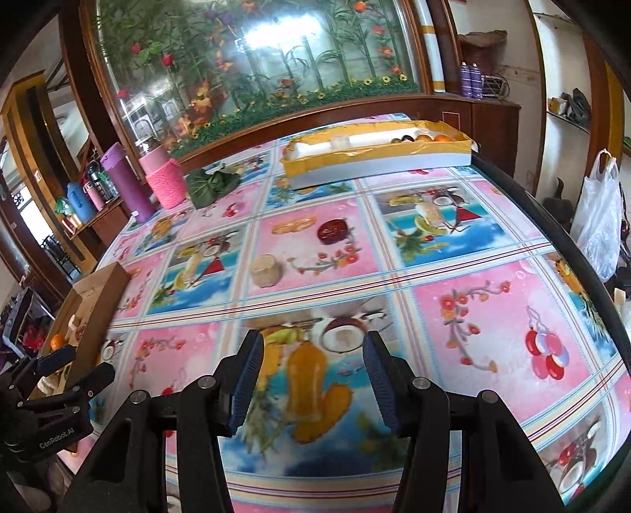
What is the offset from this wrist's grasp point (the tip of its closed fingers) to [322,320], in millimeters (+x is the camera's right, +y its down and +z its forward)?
(7, 0, 52)

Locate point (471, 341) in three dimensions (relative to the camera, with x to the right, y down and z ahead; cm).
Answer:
(10.8, 4.7, 13.3)

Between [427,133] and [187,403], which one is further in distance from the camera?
[427,133]

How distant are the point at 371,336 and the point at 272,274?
0.127 metres

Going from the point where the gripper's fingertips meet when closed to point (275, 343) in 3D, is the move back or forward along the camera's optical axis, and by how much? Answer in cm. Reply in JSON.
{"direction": "forward", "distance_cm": 4.8}

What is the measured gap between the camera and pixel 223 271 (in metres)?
0.256

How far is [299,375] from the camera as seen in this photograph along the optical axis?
0.504 ft

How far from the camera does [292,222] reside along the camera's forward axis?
11.16 inches

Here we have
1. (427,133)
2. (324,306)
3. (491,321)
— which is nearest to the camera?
(491,321)

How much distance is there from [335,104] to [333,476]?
4.505ft

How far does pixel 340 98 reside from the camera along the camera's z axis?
1048 millimetres

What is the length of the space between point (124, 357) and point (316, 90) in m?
1.383

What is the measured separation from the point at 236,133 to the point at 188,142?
0.312 m

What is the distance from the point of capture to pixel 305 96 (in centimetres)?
105.2

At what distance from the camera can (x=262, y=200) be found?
35.0 centimetres

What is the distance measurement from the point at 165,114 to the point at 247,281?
4.847 feet

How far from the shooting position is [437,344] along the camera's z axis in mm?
141

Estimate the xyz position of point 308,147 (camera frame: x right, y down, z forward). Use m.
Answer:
(-0.008, -0.254, 0.446)

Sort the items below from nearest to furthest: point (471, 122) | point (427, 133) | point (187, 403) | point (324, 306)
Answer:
point (187, 403), point (324, 306), point (427, 133), point (471, 122)

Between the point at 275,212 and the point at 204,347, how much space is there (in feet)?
0.631

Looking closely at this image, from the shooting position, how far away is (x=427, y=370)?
131mm

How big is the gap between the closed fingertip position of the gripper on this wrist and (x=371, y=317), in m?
0.060

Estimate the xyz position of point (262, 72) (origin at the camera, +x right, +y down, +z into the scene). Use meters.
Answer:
(-0.265, -1.071, 0.949)

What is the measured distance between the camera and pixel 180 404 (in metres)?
0.061

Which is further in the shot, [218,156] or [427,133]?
[218,156]

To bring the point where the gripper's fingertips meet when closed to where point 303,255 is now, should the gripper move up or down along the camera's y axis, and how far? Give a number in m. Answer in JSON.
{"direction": "up", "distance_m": 0.053}

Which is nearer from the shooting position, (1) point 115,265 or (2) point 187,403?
(2) point 187,403
